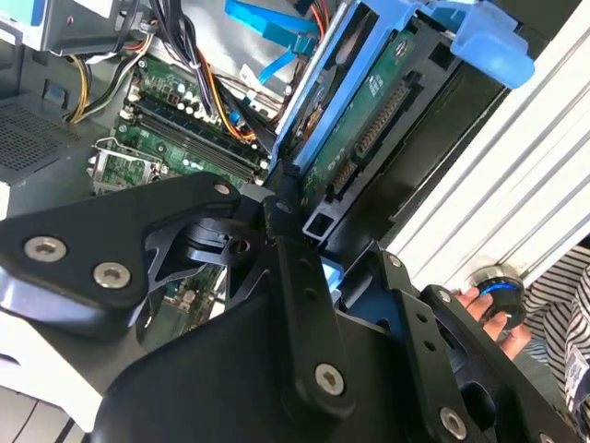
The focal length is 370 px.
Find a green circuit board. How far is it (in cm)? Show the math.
Pixel: (380, 76)
Edges: (310, 204), (413, 42)
Span in the image = √((413 - 310)² + (204 - 42)²) = 192 px
Actual span ≈ 6.1 cm
Depth = focal length · actual span / span in the image = 370 · 6.1 / 192 = 11.8 cm
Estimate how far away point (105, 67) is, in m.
0.368
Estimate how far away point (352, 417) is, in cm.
6.7
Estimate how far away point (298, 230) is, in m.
0.114
